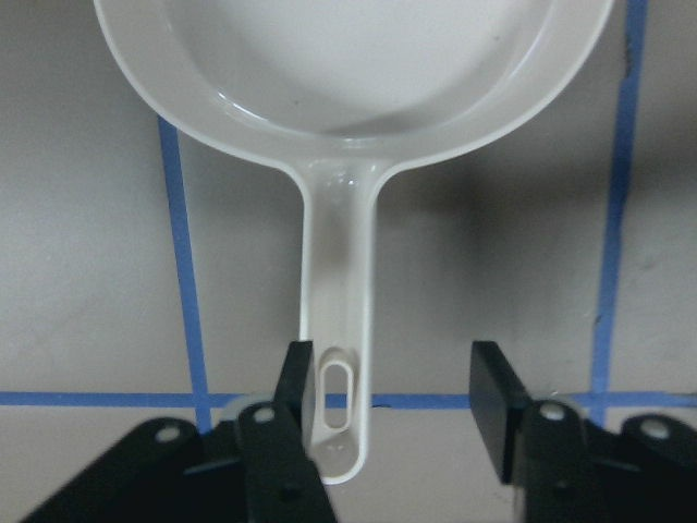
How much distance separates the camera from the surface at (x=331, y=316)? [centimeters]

about 22.2 centimeters

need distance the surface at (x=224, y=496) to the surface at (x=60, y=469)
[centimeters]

about 31.7 centimeters

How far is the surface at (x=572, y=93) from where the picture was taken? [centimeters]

about 27.4 centimeters

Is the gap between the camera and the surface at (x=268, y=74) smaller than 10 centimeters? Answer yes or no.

no

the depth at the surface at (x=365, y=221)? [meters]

about 0.225 meters

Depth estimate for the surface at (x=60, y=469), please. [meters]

about 0.345 meters

